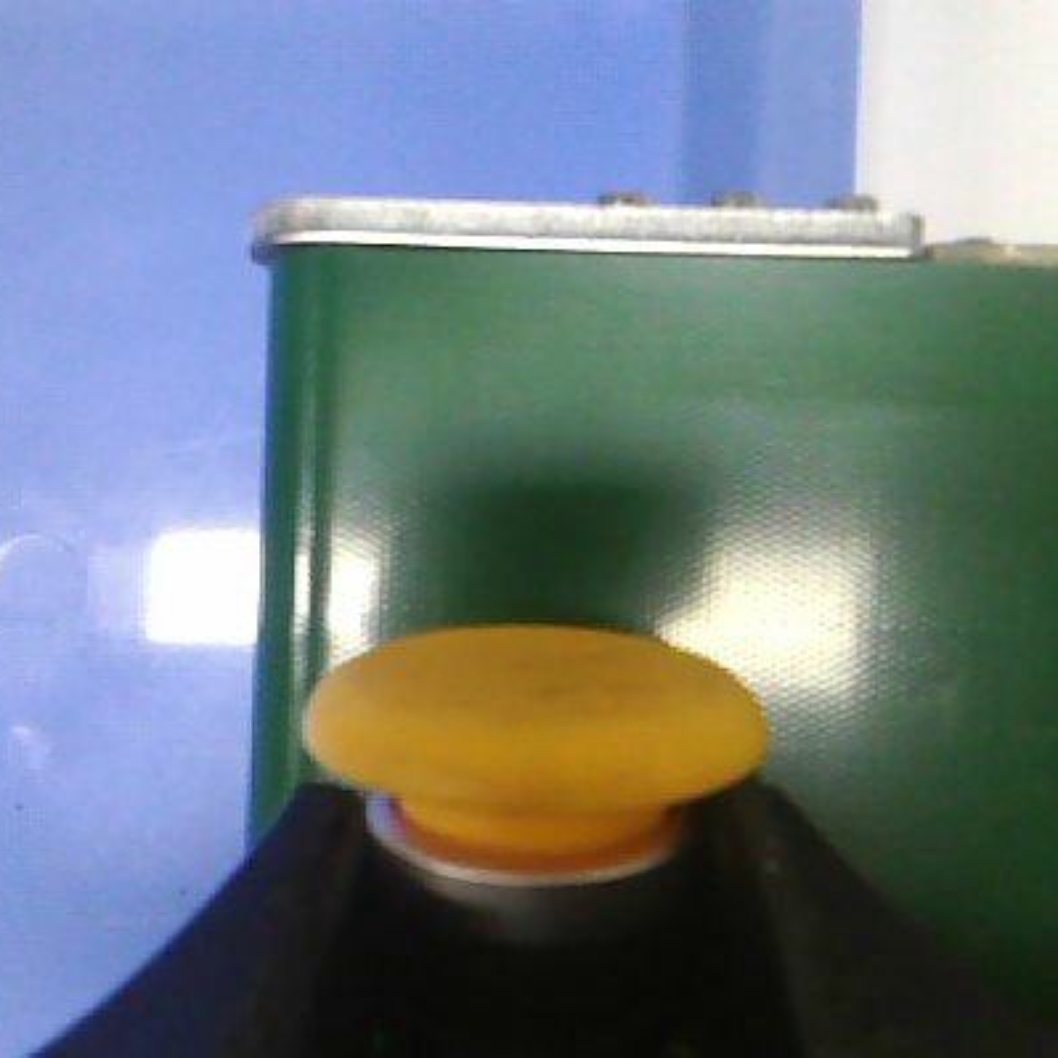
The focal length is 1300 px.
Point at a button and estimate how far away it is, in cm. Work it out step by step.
Pixel: (534, 725)
Endpoints: (306, 746), (767, 746)
Size in the image = 767 - 306 = 461 px
Physical size ≈ 4.1 cm
Distance from the camera = focal length × physical size / size in the image = 1300 × 4.1 / 461 = 11.6 cm
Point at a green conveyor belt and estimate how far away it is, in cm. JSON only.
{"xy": [958, 666], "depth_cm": 14.8}
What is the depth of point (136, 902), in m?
0.217
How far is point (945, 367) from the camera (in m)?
0.148
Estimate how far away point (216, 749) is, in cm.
21.6
